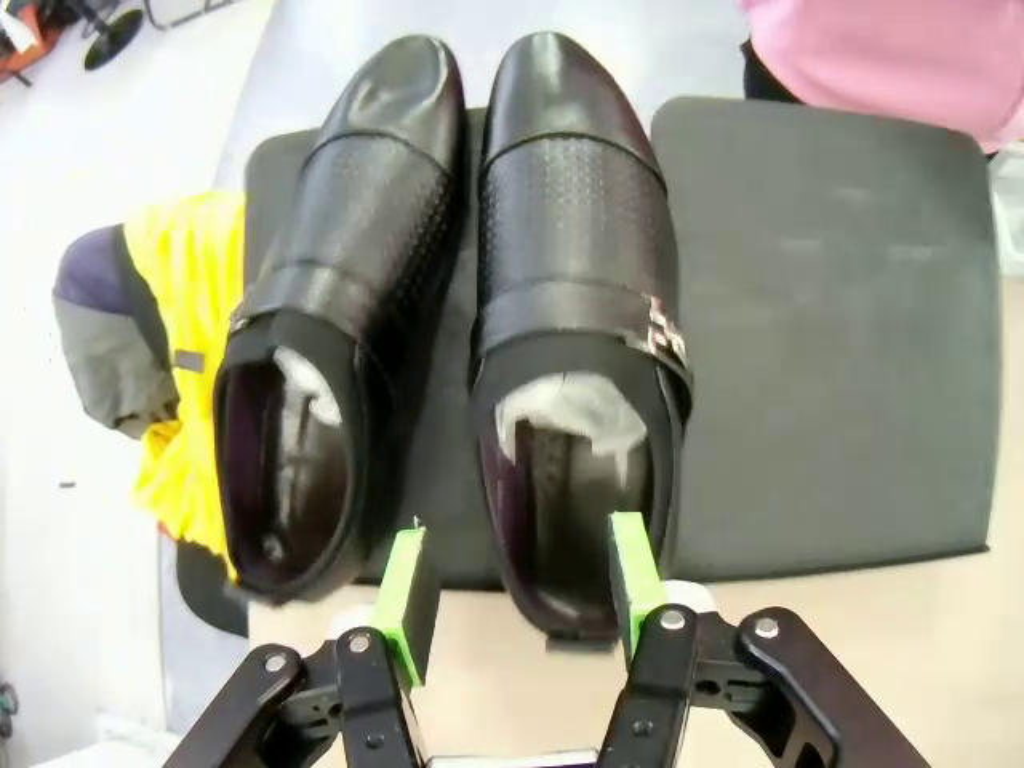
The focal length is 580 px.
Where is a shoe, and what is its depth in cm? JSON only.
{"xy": [581, 376], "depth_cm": 18.0}
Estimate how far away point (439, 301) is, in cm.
28.3
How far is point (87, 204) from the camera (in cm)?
161.8
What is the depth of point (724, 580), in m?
0.28
